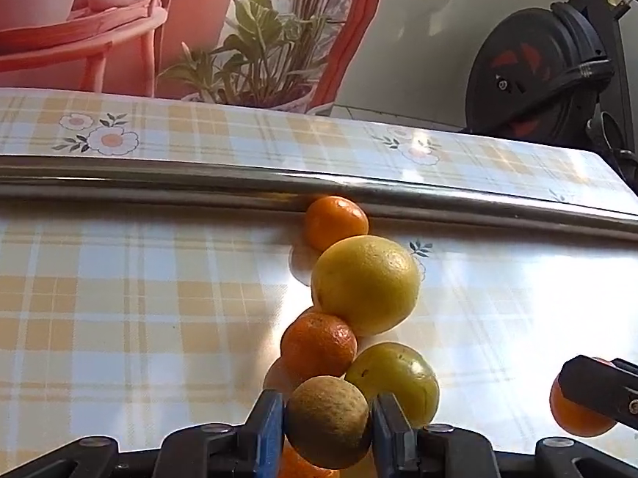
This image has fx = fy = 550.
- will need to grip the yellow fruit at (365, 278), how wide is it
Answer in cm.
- 5.6 cm, roughly.
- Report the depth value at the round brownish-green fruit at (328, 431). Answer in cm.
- 13.4 cm.
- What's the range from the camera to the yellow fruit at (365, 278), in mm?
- About 282 mm from the camera.
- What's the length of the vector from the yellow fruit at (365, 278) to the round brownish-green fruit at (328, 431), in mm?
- Estimated: 154 mm.
